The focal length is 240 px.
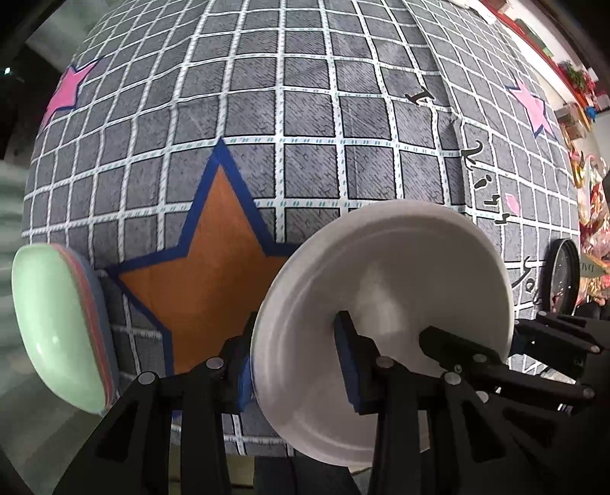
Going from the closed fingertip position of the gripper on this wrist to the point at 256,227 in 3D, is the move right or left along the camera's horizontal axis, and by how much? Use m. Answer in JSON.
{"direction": "left", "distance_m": 0.026}

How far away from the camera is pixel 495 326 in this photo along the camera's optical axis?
0.084 meters

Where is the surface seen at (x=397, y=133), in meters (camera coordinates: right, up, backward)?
(0.067, 0.086, -0.136)

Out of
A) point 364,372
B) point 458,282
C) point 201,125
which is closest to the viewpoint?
point 364,372

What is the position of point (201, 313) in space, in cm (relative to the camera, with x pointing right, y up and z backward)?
(-6.3, -3.5, -13.5)

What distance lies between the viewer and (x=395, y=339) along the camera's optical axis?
0.128 m

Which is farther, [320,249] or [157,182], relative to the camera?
[157,182]

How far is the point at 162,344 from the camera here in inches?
5.30

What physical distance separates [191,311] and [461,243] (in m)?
0.156

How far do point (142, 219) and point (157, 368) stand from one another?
0.107m

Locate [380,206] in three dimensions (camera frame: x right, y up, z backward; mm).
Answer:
(33, 22, -92)

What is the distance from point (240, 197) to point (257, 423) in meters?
0.156

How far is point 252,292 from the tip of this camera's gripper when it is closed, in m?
0.033

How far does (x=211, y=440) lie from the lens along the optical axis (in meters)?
0.044

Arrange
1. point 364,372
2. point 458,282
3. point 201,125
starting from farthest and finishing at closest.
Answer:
point 201,125
point 458,282
point 364,372

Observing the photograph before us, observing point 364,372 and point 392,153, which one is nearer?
point 364,372

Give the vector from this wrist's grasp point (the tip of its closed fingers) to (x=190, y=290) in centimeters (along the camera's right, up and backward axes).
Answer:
(-6.9, 1.5, -0.4)

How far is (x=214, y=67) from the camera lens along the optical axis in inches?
4.94

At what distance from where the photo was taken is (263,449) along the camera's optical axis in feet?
0.446

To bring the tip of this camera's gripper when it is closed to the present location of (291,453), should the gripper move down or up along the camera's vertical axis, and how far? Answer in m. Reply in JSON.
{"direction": "down", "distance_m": 0.118}

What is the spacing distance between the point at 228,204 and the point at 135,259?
0.254 ft

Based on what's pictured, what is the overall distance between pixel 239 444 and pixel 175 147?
222mm

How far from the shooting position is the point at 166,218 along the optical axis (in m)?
0.131

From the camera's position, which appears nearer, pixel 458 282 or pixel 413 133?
pixel 458 282

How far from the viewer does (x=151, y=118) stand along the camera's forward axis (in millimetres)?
125

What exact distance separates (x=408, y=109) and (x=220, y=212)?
0.499 feet

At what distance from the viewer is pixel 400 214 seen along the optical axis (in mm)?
92
